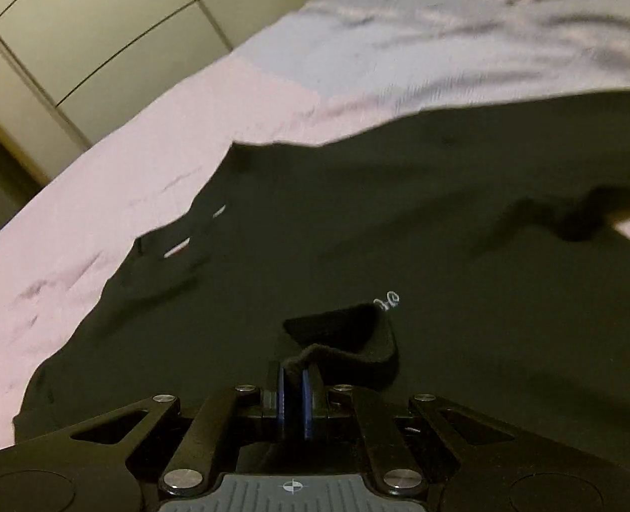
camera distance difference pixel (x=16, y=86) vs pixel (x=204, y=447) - 42 inches
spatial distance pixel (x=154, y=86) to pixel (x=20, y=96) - 26 inches
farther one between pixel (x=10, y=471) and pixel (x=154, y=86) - Pixel (x=154, y=86)
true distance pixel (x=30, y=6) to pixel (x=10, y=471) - 72 inches
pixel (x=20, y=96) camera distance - 46 inches
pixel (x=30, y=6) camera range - 38 inches
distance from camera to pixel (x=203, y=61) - 56 inches
